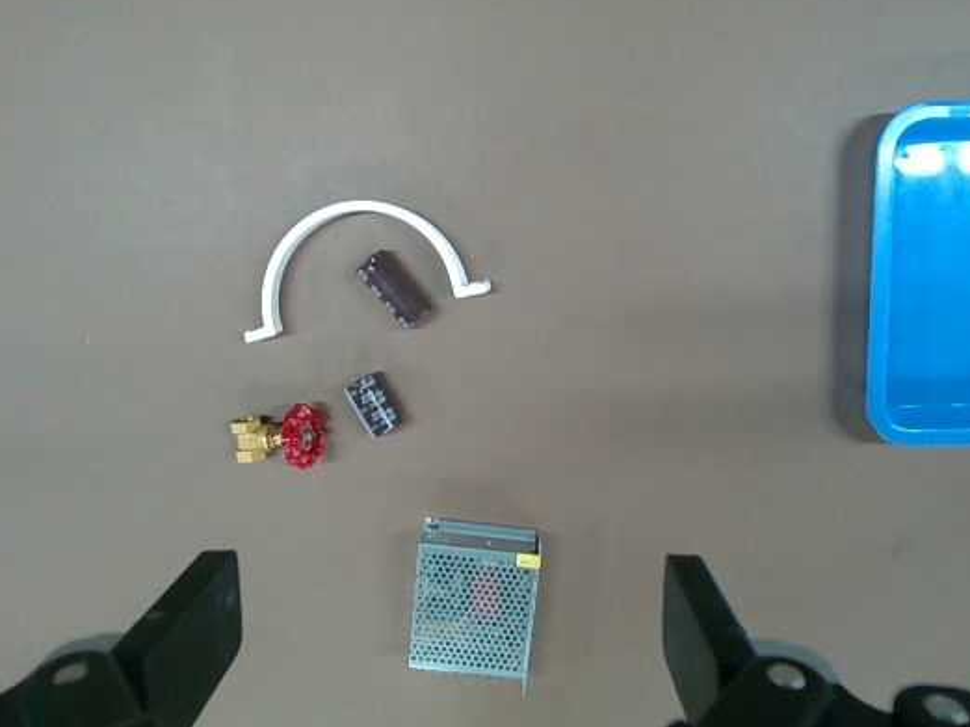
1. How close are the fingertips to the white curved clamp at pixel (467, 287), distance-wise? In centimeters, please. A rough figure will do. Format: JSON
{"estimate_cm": 41}
